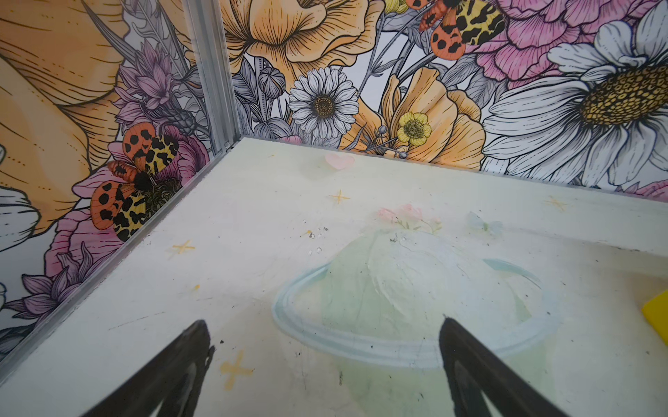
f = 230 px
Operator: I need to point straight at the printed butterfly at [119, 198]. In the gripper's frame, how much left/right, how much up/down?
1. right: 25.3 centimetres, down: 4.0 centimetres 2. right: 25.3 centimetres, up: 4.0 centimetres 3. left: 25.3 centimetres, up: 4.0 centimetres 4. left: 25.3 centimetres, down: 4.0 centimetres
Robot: 4.
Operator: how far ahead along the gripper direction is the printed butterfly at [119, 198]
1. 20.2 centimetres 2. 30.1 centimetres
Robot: 1.
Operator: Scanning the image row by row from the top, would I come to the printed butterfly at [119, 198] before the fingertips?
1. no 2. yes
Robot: 2.
